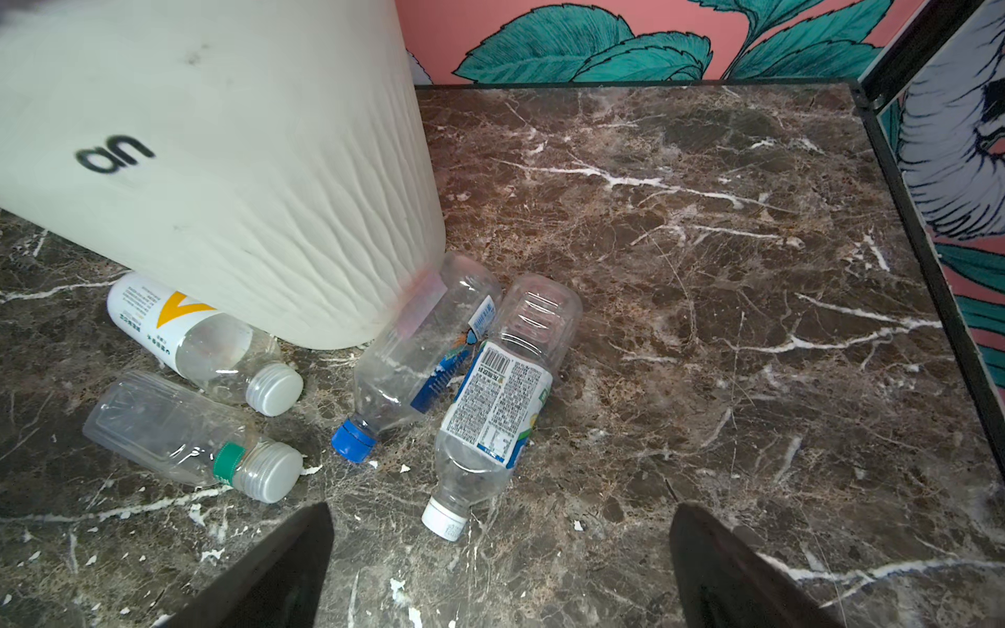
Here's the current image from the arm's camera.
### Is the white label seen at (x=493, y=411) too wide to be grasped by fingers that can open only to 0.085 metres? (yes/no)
no

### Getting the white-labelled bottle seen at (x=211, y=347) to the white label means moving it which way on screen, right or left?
right

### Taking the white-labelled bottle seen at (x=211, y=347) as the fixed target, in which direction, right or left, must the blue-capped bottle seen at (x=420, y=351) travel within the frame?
left

